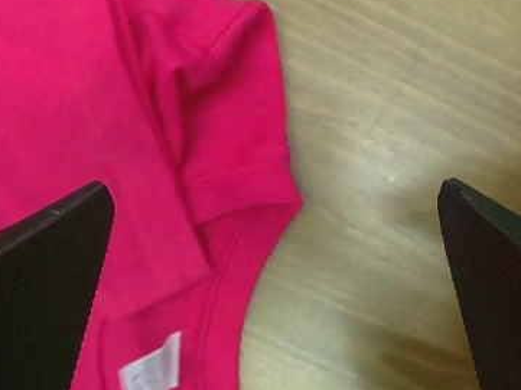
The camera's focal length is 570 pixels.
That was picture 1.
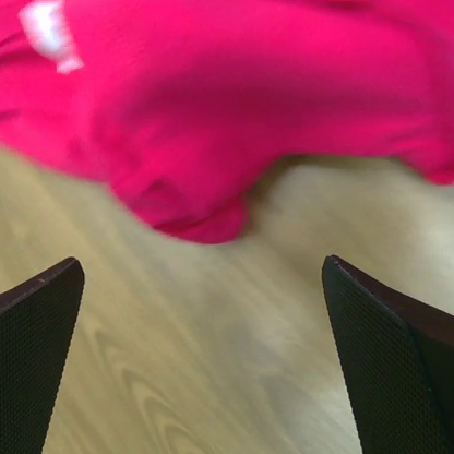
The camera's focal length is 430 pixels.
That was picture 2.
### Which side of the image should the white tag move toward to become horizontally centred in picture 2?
right

